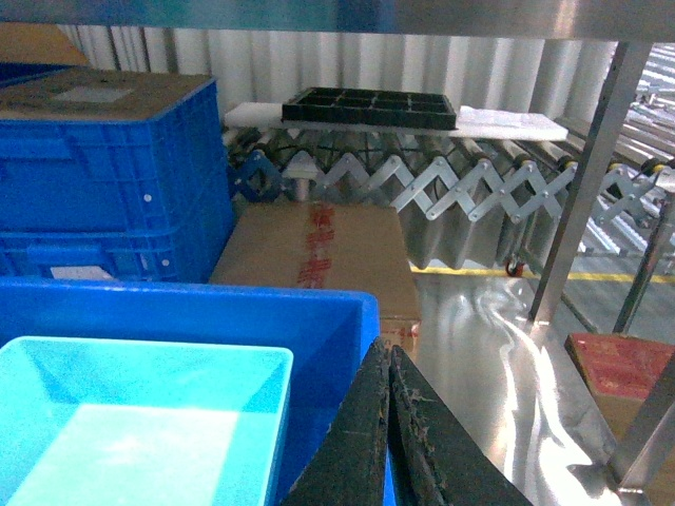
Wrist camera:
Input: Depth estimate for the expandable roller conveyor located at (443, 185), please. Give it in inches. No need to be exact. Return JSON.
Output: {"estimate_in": 43}
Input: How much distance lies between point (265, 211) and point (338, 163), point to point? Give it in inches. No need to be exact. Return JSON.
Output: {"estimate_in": 9}
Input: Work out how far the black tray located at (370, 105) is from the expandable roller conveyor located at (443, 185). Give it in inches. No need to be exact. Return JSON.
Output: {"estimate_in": 12}
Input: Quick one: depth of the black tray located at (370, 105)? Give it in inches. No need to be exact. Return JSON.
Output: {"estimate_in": 47}
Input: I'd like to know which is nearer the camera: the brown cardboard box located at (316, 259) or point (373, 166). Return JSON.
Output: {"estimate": "brown cardboard box located at (316, 259)"}
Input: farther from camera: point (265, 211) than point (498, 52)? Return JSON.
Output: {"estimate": false}
